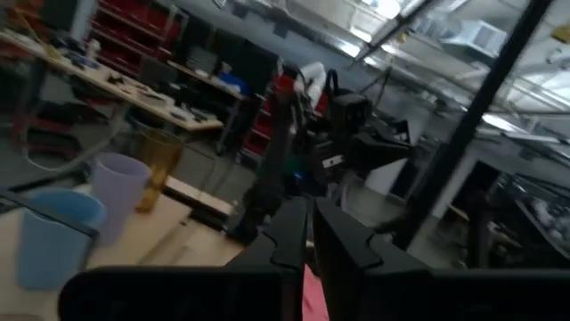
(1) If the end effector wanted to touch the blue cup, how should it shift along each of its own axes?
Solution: 0.269 metres to the left; 0.140 metres down; 0.169 metres forward
